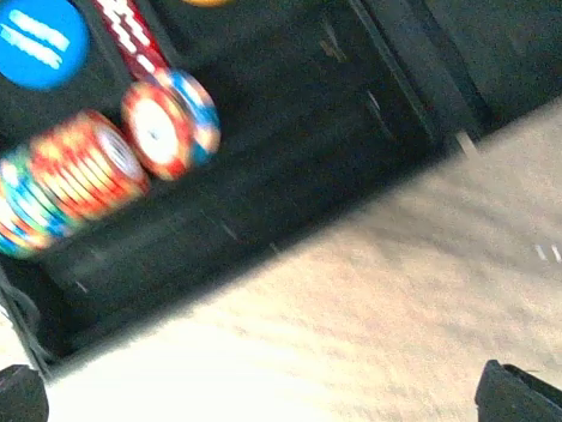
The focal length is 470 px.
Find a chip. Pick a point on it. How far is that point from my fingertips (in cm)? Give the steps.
Where the fingertips would meet: at (260, 394), depth ≈ 9.5 cm
Chip: at (157, 124), depth ≈ 20.5 cm
Ahead = object depth - fingertip depth = 20.5 - 9.5 = 11.0 cm
Right of the fingertips ≈ -4.3 cm
Down from the fingertips ≈ -7.9 cm
Total distance = √(ahead² + right² + down²) = √(11.0² + (-4.3)² + (-7.9)²) = 14.2 cm
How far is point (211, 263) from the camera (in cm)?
22.4
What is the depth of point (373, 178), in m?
0.226
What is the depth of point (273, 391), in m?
0.222
